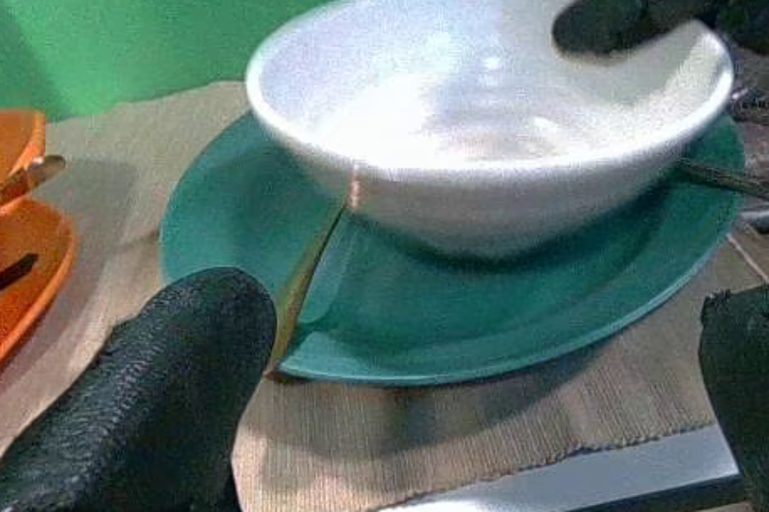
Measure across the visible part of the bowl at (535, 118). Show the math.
True span: about 13.8 cm
Opposite edges: (257, 118), (714, 118)
Apparent span = 714 - 257 = 457 px
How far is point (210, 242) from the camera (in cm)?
25.5
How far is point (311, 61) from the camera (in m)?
0.274
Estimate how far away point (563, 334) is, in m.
0.188
